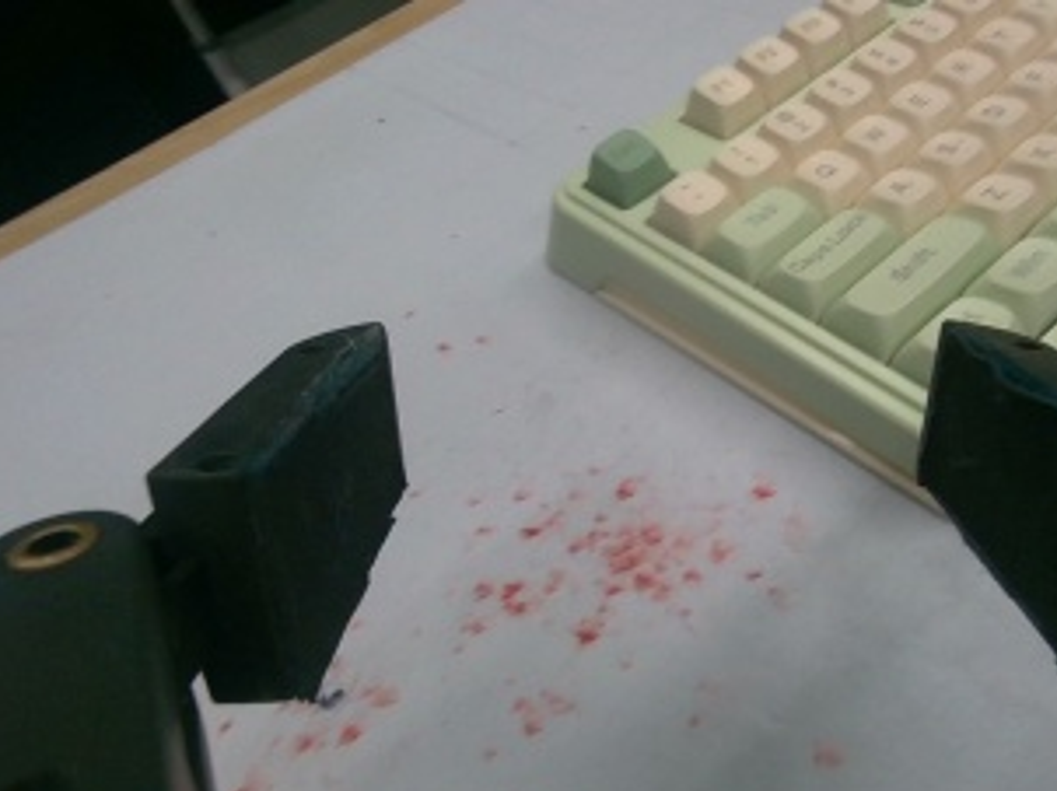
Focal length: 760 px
### To bring the keyboard at column 1006, row 166 to the Ctrl key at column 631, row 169, should the robot move it toward the left or the right side of the image?
left

### With fingers that open to 0.03 m, is the Ctrl key too wide for the gripper to close around it? Return a boolean.
False

